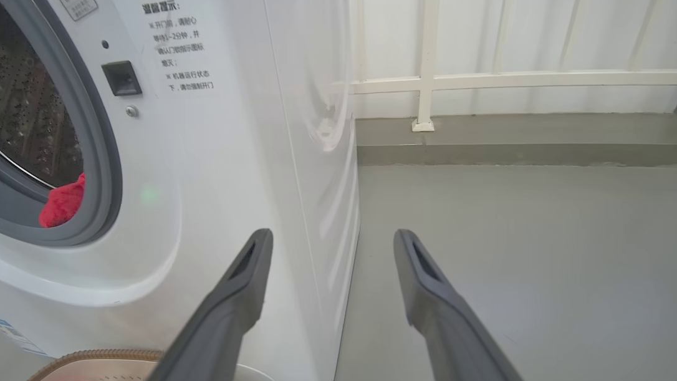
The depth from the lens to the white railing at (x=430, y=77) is 106.3 cm.
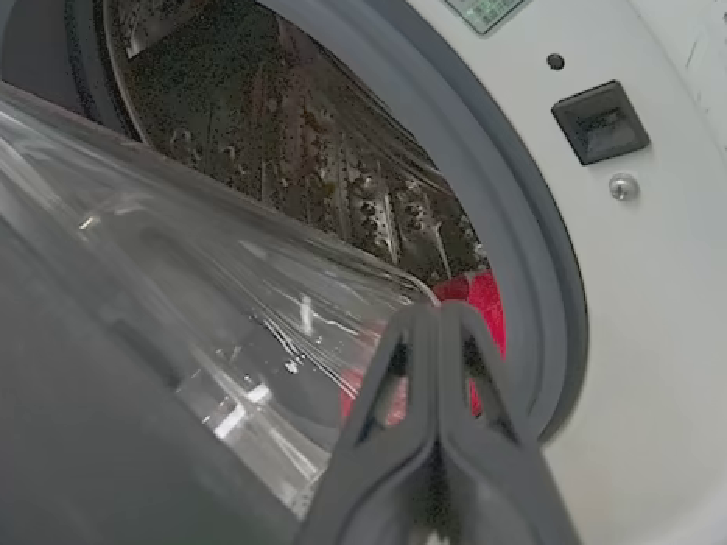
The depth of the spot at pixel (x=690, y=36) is 17.4 cm.
